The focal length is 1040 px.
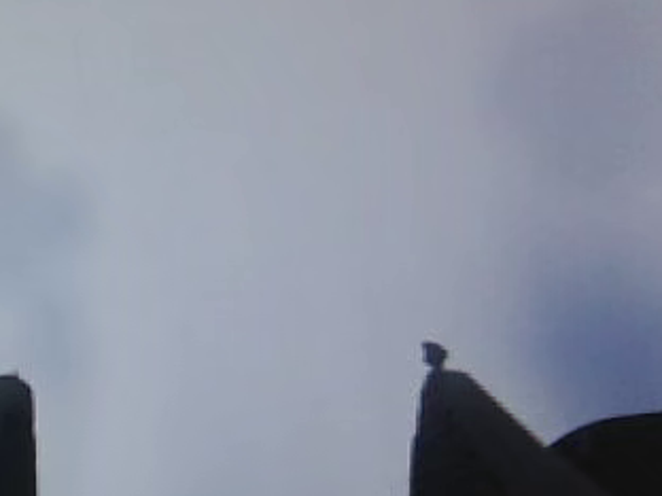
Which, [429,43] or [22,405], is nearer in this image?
[22,405]

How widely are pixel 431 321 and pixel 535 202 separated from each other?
0.179 ft

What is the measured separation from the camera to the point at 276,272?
35.7 centimetres

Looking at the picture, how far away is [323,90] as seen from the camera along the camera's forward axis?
362 mm

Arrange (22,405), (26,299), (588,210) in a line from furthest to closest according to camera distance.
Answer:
(588,210) → (26,299) → (22,405)

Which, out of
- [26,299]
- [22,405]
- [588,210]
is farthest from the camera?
[588,210]

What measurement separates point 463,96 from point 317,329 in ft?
0.314

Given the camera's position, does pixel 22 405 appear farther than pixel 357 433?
No

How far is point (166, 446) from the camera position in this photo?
0.351 metres

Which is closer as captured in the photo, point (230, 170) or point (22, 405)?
point (22, 405)

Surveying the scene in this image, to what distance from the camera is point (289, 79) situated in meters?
0.360

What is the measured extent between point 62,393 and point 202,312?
54 millimetres

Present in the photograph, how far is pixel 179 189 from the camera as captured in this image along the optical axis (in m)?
0.354

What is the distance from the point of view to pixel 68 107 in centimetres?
35.0

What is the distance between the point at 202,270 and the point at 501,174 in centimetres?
10.8

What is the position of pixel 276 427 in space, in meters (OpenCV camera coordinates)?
(-0.018, 0.060, 0.356)

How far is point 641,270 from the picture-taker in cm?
37.4

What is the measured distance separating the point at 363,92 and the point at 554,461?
10.73 inches

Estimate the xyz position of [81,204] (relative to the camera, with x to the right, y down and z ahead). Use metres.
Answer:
(-0.085, -0.015, 0.349)

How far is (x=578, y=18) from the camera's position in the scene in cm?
37.5

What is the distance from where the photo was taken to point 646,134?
1.234 feet

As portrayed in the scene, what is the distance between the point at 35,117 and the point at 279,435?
0.447 ft

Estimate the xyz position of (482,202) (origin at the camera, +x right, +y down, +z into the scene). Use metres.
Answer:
(0.052, -0.016, 0.368)
